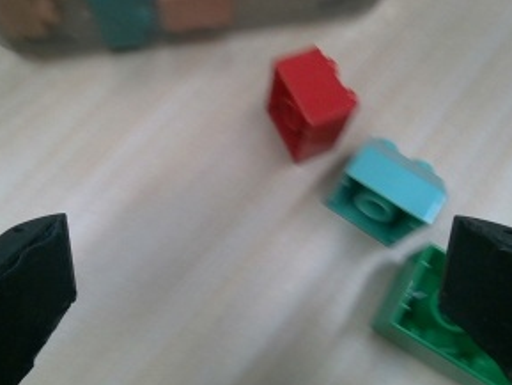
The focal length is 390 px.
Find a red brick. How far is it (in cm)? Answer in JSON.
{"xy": [310, 102], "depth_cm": 14.1}
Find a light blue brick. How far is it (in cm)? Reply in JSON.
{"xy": [387, 190], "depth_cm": 12.9}
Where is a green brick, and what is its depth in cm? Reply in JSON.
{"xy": [434, 337], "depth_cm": 12.5}
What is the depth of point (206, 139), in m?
0.17
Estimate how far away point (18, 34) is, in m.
0.17
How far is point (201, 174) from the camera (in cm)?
16.5
